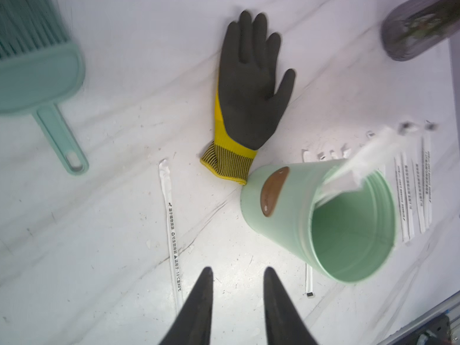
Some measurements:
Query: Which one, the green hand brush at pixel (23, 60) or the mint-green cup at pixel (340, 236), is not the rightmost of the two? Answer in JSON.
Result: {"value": "the green hand brush"}
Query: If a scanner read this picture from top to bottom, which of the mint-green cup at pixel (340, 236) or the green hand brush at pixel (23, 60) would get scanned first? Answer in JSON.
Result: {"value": "the green hand brush"}
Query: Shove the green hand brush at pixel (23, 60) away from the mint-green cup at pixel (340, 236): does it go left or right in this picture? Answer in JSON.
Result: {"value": "left"}
